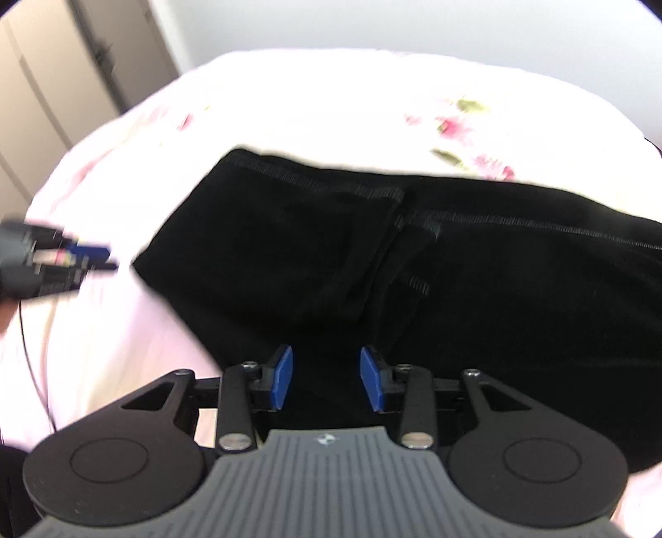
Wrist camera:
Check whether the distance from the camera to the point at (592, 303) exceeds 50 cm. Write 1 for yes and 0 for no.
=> 0
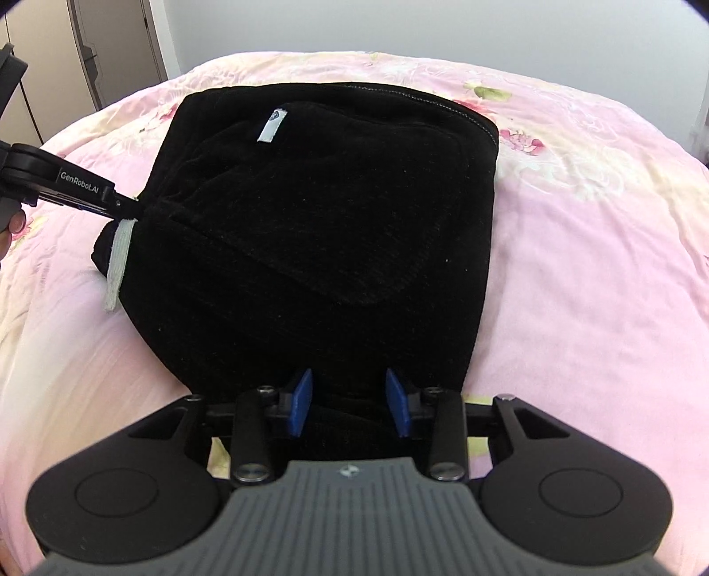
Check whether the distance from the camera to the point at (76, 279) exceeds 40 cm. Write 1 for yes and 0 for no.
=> 0
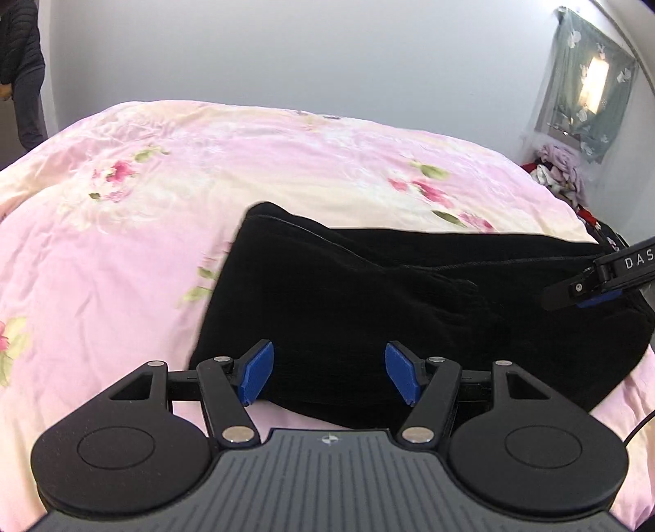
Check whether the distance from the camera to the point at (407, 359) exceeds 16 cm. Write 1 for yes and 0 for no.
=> 0
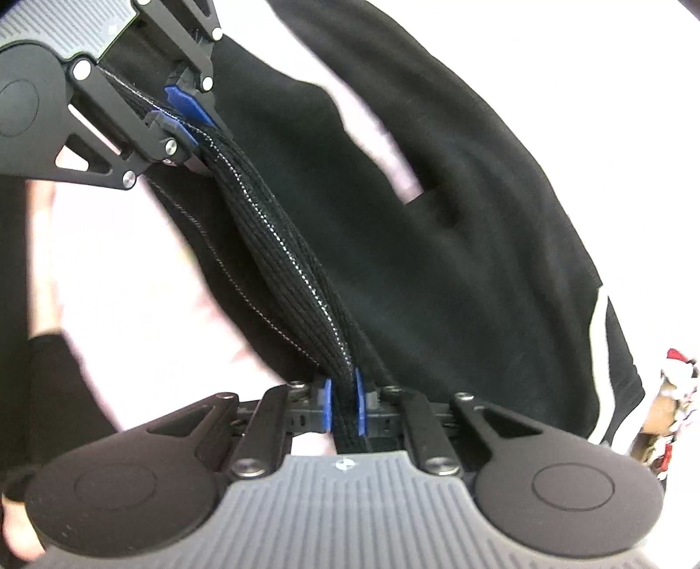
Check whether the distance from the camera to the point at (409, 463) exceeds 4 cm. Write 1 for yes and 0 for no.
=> 1
